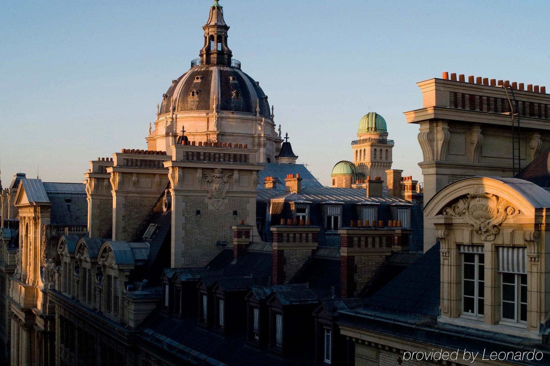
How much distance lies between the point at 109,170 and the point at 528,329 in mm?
32749

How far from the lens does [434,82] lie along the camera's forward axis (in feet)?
68.6

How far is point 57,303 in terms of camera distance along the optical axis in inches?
1900

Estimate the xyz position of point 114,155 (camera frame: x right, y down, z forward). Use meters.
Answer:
(-9.55, -1.62, 42.62)

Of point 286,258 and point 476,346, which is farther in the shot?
point 286,258

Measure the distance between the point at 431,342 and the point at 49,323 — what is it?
43.2m

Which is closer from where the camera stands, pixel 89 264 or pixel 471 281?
pixel 471 281

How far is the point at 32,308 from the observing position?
191ft

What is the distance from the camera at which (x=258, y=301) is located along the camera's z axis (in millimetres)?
22531

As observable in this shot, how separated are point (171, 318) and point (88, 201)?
22.6 m

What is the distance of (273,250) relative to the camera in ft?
86.2

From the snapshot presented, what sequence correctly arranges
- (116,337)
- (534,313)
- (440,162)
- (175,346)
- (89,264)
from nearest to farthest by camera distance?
(534,313), (440,162), (175,346), (116,337), (89,264)

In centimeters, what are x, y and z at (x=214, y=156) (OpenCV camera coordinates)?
(-305, -134, 3584)

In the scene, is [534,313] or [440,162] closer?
[534,313]

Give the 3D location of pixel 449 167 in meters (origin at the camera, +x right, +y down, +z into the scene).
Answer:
(5.21, -0.45, 21.39)

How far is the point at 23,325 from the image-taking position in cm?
5953

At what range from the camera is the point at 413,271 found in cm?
1880

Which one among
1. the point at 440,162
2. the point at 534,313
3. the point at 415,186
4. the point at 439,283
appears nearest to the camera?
the point at 534,313

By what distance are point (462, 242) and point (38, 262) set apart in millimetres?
48844

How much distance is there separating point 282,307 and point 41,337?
128ft

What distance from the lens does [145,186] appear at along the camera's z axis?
43.5 meters

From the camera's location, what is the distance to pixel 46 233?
56.5 m

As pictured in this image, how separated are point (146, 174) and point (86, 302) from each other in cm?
840
